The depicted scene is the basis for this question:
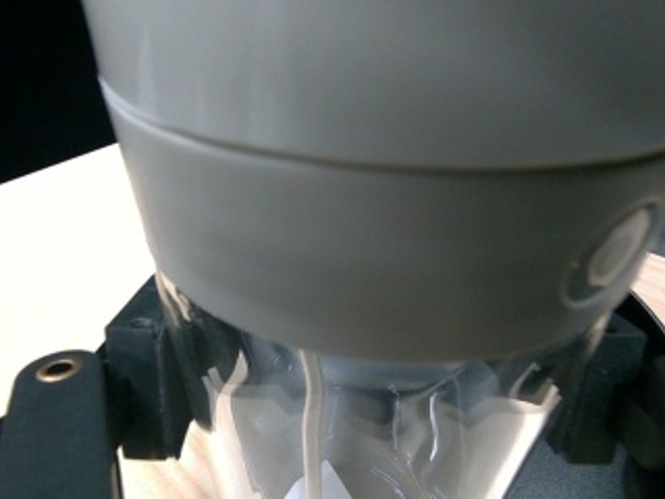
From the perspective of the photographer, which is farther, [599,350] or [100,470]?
[599,350]

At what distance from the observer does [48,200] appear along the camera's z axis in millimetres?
390

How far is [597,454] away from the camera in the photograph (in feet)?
0.259

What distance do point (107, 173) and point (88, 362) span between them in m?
0.419

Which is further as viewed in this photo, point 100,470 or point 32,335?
point 32,335

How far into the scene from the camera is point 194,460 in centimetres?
21.2

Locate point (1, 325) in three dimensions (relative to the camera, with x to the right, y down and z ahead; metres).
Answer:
(-0.211, 0.048, 0.276)

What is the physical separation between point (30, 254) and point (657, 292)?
463 millimetres

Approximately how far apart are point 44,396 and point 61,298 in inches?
10.97

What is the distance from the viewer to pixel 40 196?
0.396 meters

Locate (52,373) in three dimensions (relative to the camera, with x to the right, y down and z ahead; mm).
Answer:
(-42, 18, 65)

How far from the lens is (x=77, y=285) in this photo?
30.6cm

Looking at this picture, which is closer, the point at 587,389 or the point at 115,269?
the point at 587,389

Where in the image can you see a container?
(412, 227)

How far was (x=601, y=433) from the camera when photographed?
3.07 inches

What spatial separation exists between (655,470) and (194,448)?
199mm

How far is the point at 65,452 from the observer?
0.051 metres

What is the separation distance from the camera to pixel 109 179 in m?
0.421
